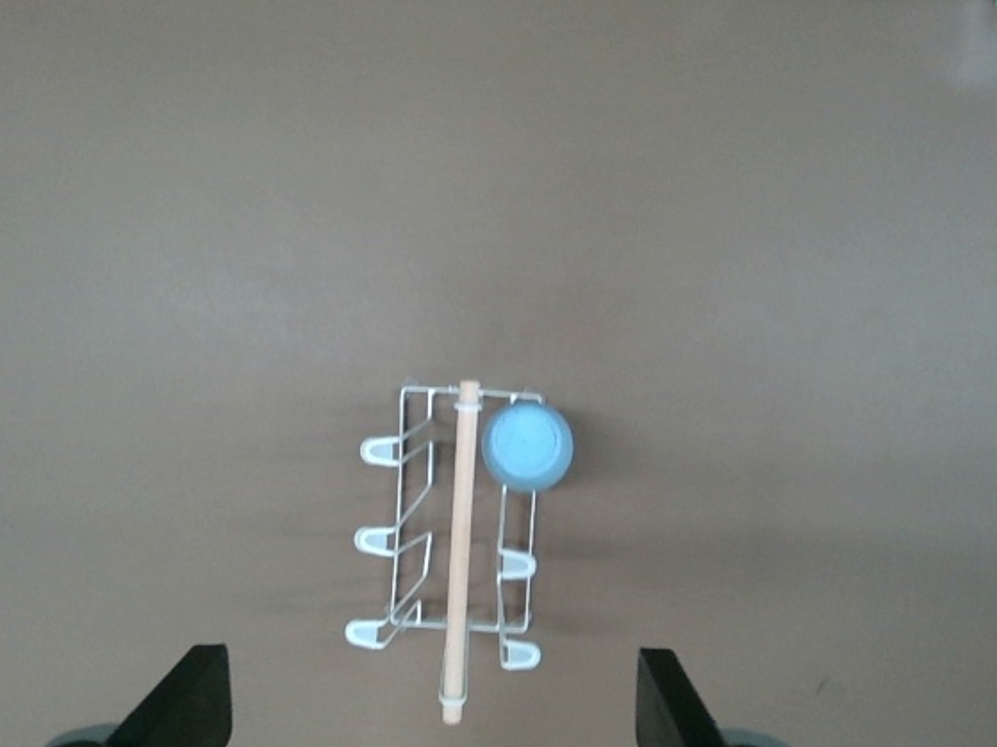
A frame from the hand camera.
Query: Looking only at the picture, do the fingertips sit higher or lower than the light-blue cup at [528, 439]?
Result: Lower.
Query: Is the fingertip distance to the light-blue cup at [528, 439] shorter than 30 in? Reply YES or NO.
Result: YES.
